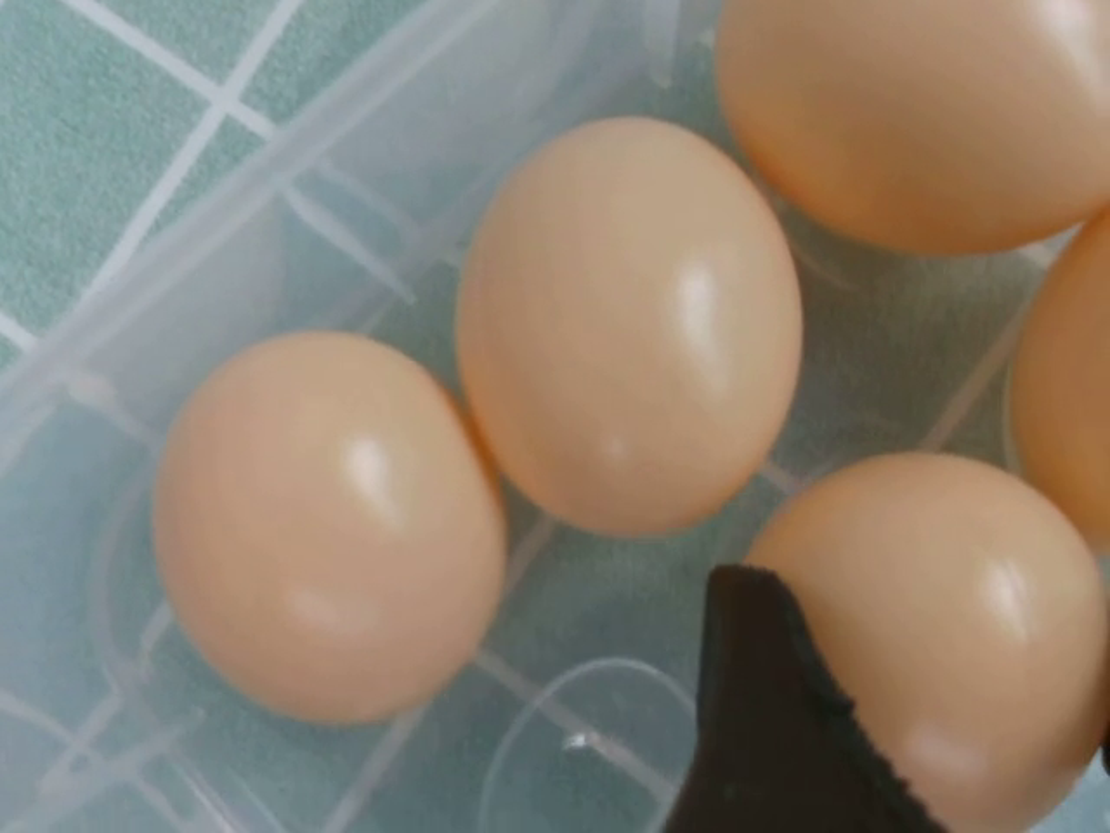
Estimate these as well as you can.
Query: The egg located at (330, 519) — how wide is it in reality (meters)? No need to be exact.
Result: 0.04 meters.
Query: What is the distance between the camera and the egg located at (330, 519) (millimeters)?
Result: 128 millimeters.
